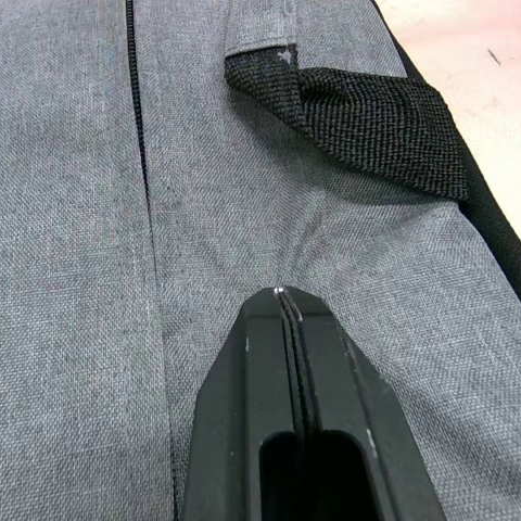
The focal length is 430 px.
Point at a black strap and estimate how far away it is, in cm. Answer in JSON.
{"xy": [386, 125], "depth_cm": 11.3}
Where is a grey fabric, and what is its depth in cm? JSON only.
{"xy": [254, 212], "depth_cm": 11.2}
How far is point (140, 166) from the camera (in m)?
0.114
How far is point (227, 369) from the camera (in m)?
0.069
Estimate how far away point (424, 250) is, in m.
0.105
